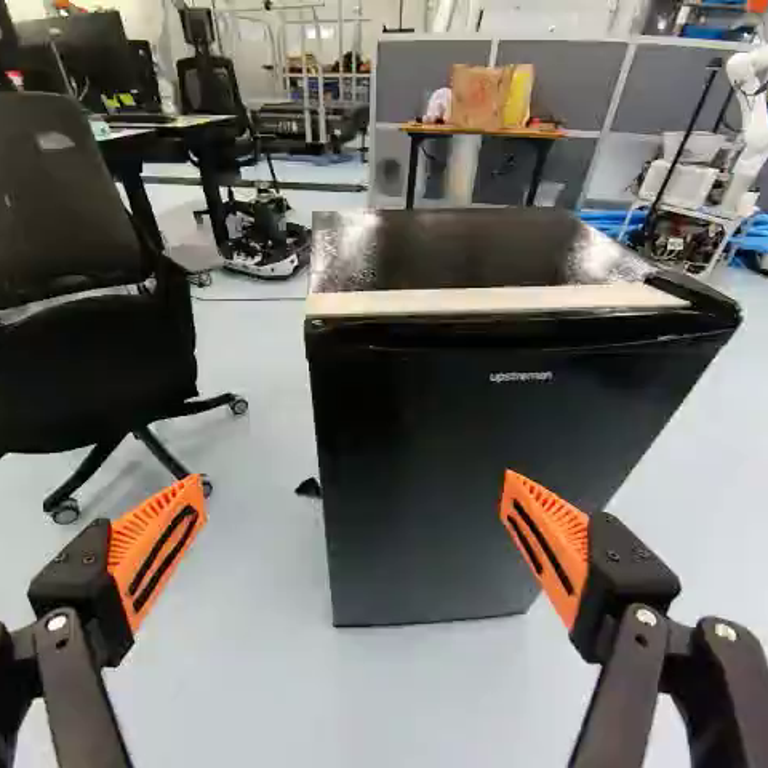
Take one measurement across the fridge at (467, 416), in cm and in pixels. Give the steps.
Actual span ≈ 44.0 cm
Edge pixels: (314, 416), (671, 416)
Span in the image = 671 - 314 = 357 px
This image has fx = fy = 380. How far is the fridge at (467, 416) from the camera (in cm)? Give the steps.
Depth = focal length · actual span / span in the image = 380 · 44.0 / 357 = 46.8 cm
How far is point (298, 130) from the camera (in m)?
4.996
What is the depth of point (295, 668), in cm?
80.6
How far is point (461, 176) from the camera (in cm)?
287.1
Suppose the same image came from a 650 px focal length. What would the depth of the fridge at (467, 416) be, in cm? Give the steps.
Depth = focal length · actual span / span in the image = 650 · 44.0 / 357 = 80.1 cm
